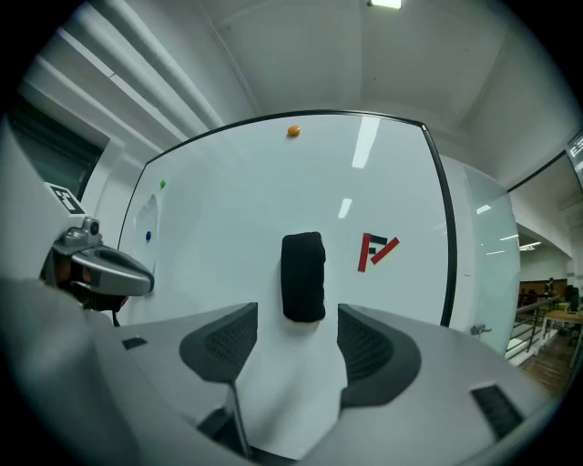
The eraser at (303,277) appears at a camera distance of 6.4 inches.
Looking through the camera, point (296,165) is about 9.7 inches away.
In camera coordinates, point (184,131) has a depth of 24.7 inches.
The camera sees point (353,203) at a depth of 8.1 inches.
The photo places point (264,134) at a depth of 11.4 inches.
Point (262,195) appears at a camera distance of 9.7 inches.
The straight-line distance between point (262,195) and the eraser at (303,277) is 6.5 inches.
